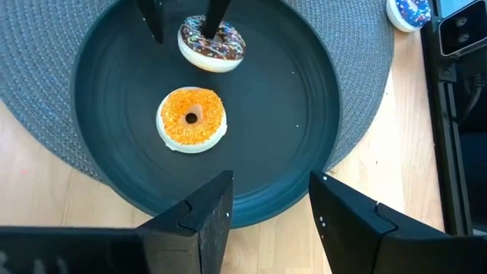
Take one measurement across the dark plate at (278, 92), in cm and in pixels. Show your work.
True size: about 19.1 cm
Edges: (73, 113), (340, 113)
Size in pixels = 340 - 73 = 267 px
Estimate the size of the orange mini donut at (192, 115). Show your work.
True size: about 4.9 cm
Edges: (156, 119), (226, 119)
Size in pixels = 226 - 156 = 70 px
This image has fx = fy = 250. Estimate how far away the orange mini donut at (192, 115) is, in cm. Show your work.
Depth = focal length * true size / size in pixels = 250 * 4.9 / 70 = 17.5 cm
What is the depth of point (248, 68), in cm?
21.1
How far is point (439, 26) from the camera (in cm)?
26.7
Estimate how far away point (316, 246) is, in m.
0.205
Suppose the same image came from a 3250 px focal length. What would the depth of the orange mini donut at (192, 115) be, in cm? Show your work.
Depth = focal length * true size / size in pixels = 3250 * 4.9 / 70 = 227.5 cm
